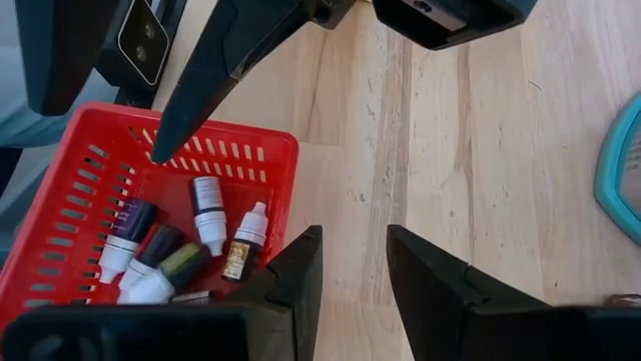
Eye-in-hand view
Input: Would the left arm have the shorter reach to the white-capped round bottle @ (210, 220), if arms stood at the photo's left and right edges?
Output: yes
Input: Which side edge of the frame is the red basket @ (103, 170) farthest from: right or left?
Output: right
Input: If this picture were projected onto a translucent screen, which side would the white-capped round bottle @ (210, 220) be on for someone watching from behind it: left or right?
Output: right
